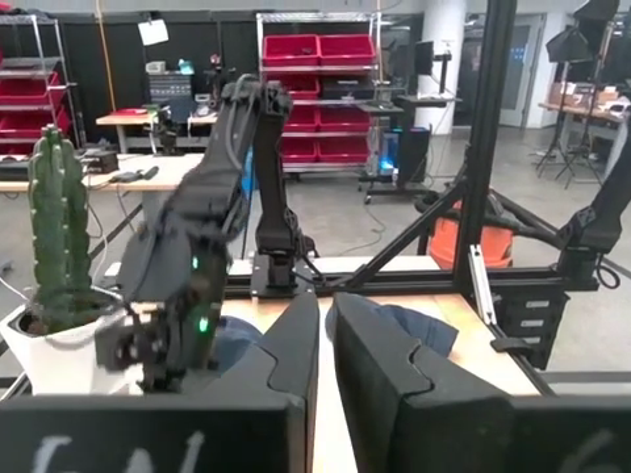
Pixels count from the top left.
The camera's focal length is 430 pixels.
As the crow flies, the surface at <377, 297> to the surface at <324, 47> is 13 feet.
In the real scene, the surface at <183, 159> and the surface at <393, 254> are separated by 6 feet, point to point.
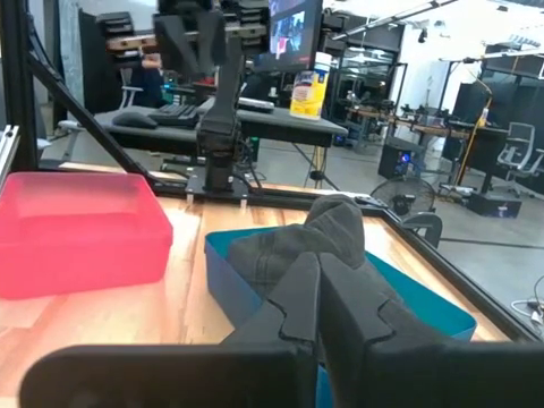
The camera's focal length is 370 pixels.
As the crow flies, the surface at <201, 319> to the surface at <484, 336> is 1 foot.
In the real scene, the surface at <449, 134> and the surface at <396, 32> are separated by 5 feet, point to point.
